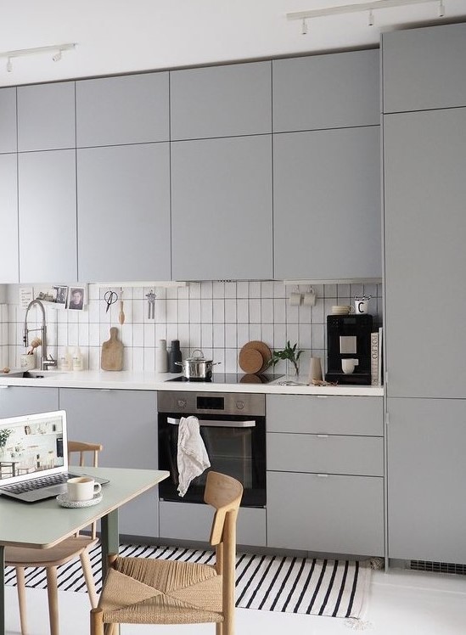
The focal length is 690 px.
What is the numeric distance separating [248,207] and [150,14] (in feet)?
3.62

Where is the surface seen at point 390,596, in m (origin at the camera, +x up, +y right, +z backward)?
(-1.27, 0.72, -3.14)

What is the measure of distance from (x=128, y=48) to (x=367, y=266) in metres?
1.67

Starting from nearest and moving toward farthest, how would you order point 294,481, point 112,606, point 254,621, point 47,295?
point 112,606
point 254,621
point 294,481
point 47,295

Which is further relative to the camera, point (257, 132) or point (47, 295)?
point (47, 295)

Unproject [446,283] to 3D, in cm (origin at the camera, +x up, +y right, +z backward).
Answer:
(16, 102, -329)

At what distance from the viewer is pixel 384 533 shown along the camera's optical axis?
3398 millimetres

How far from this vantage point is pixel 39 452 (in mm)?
2404

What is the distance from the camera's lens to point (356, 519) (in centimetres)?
344

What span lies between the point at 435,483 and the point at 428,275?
1.00 m

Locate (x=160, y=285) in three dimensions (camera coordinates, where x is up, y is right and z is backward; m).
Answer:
(0.19, -0.42, -4.00)

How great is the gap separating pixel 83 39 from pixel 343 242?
65.2 inches

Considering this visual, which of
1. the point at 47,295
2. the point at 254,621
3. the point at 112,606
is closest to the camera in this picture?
the point at 112,606

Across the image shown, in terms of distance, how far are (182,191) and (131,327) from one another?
100cm

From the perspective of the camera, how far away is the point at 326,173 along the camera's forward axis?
362 cm

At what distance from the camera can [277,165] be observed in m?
3.70

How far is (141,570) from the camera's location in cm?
227

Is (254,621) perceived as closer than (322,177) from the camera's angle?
Yes

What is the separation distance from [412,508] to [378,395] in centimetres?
57

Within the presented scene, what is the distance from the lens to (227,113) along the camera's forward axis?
3773 millimetres

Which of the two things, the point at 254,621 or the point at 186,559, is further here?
the point at 186,559

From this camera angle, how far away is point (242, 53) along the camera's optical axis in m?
3.64

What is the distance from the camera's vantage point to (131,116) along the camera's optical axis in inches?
154
